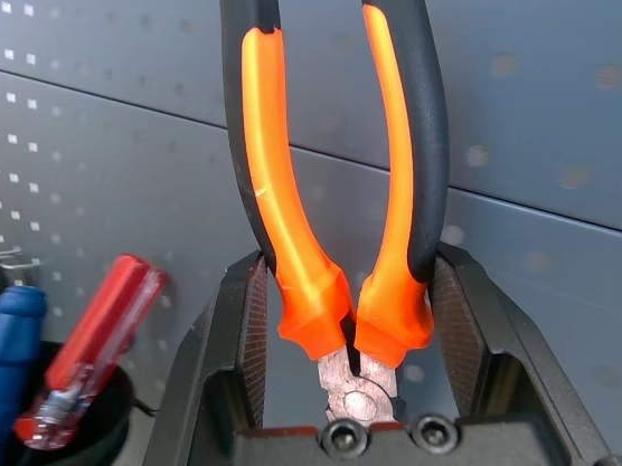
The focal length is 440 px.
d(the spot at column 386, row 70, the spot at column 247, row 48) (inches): 1.5
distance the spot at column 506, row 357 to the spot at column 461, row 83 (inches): 4.0
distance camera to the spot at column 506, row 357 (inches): 3.6
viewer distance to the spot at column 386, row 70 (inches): 4.3
